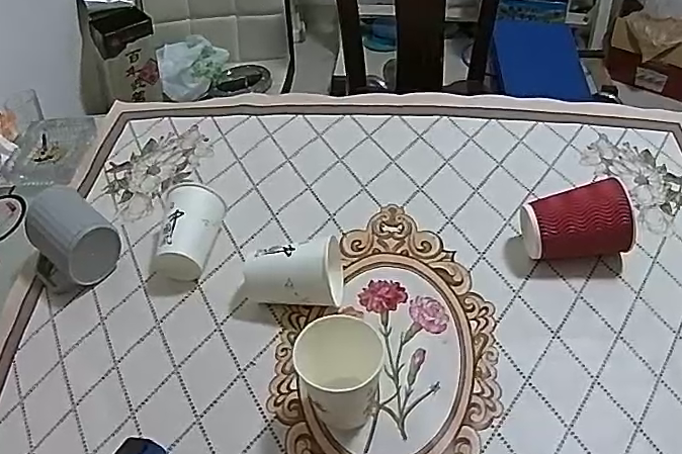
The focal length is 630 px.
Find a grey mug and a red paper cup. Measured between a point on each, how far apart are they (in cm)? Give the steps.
Grey mug: at (72, 240), depth ≈ 59.5 cm
Red paper cup: at (578, 219), depth ≈ 65.2 cm
Difference across the image ≈ 54.3 cm
Depth difference = 65.2 - 59.5 = 5.7 cm
Distance = √(difference across the image² + depth difference²) = √(54.3² + 5.7²) = 54.6 cm
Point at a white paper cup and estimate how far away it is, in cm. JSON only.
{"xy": [289, 272], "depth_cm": 59.8}
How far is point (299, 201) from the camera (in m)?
0.747
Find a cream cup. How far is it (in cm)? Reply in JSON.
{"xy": [338, 371], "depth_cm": 50.1}
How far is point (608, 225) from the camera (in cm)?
65.1
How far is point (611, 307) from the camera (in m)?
0.656
